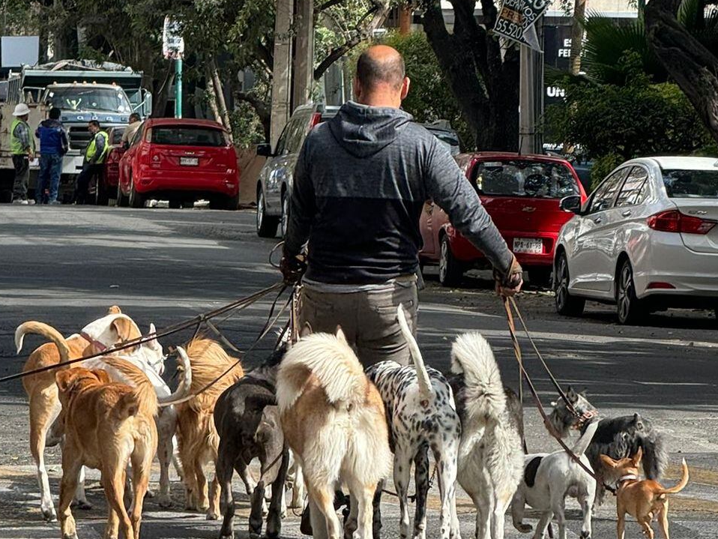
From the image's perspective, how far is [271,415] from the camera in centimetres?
854

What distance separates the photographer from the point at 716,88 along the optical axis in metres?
23.4

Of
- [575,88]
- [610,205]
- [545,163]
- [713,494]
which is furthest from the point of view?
[575,88]

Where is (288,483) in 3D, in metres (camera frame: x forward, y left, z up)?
(9.59, 0.36, -1.07)

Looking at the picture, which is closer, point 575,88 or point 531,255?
point 531,255

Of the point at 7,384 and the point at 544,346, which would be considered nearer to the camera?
the point at 7,384

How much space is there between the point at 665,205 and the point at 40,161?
2656cm

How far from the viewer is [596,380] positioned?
1476 cm

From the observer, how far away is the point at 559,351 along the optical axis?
16781mm

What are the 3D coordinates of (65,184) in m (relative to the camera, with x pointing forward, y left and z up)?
(49.01, 7.51, 2.19)

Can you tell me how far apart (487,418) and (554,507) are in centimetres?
78

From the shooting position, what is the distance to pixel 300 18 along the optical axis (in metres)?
45.7

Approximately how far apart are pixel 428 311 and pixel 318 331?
36.3ft

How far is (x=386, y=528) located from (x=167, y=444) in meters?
1.17

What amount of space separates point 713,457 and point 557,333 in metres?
7.06

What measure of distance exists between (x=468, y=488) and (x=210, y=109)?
56.2 m

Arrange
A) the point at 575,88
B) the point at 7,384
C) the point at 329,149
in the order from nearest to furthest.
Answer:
the point at 329,149 < the point at 7,384 < the point at 575,88

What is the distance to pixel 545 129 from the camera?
32.0 meters

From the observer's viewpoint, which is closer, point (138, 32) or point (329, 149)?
point (329, 149)

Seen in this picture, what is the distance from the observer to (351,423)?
7887mm

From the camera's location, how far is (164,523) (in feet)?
30.4

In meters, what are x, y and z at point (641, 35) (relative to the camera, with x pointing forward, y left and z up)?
(32.87, -4.84, 4.00)

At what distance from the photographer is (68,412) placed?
8.31 meters
